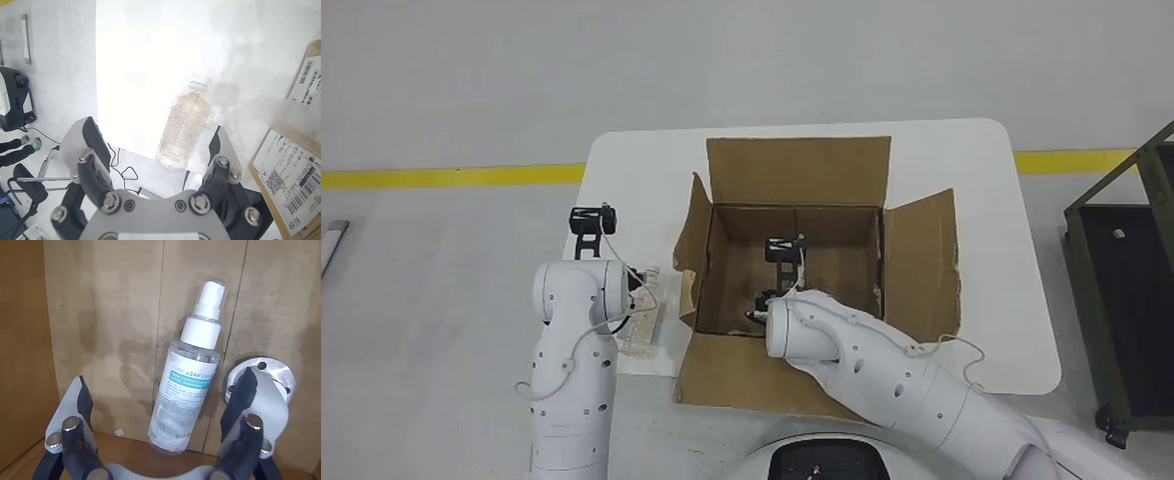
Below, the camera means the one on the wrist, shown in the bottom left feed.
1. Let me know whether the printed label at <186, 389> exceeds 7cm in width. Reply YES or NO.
NO.
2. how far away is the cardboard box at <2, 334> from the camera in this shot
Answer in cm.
Around 12.3cm.
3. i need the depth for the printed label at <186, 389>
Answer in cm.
Around 11.5cm.
